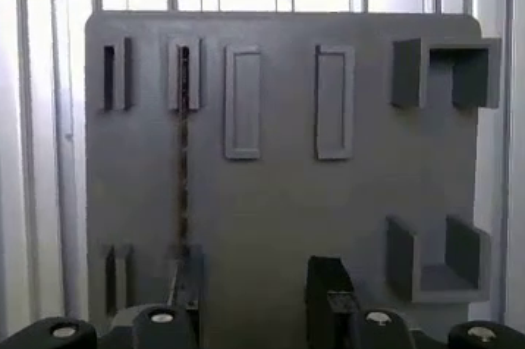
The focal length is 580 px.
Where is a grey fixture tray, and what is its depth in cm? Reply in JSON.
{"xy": [335, 120], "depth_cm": 29.7}
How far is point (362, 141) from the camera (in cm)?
30.5
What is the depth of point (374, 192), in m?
0.307
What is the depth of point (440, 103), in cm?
30.5
